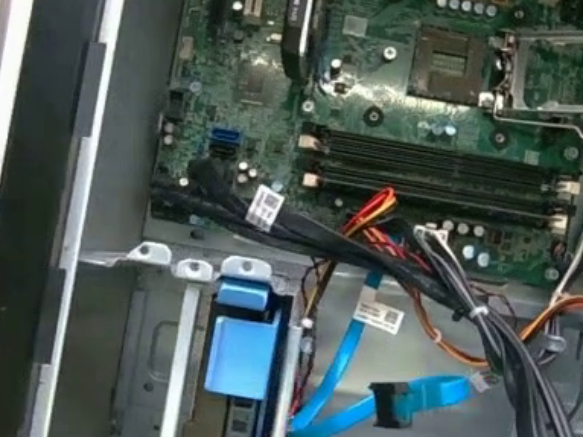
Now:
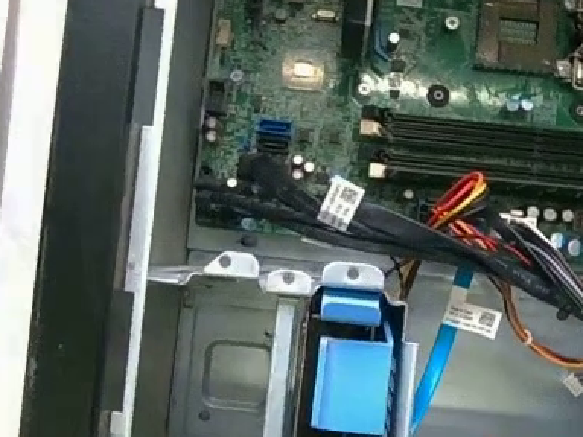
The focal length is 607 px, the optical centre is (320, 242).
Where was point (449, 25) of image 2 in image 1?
[388, 54]
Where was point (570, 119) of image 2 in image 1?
[489, 145]
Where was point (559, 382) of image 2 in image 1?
[467, 379]
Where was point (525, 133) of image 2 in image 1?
[448, 155]
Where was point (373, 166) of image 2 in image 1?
[307, 176]
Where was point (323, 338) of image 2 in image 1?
[219, 318]
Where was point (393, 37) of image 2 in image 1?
[335, 62]
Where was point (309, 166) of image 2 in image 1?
[253, 172]
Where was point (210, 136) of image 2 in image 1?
[167, 139]
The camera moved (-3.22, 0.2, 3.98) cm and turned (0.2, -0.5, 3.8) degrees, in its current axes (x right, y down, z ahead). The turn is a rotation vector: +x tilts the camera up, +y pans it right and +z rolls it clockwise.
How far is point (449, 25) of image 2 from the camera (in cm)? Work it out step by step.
Match in image 1: (388, 54)
Lens distortion: small
Corrected for the turn = (388, 54) rotated by (-0.2, 0.5, -3.8) degrees = (381, 52)
Parallax in x = 381 - 449 = -68 px
Pixels from centre = 381 - 320 = 61 px
Depth = (focal length * move right - pixels from centre * move ahead) / parallax = (607 * (-3.22) - 61 * 3.98) / (-68) = (-1954.54 - 242.78) / (-68) = -2197.32 / (-68) = 32.3 cm
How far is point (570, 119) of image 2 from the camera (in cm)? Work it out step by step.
Match in image 1: (489, 145)
Lens distortion: small
Corrected for the turn = (489, 145) rotated by (-0.2, 0.5, -3.8) degrees = (488, 136)
Parallax in x = 488 - 570 = -82 px
Pixels from centre = 488 - 320 = 168 px
Depth = (focal length * move right - pixels from centre * move ahead) / parallax = (607 * (-3.22) - 168 * 3.98) / (-82) = (-1954.54 - 668.64) / (-82) = -2623.18 / (-82) = 32.0 cm
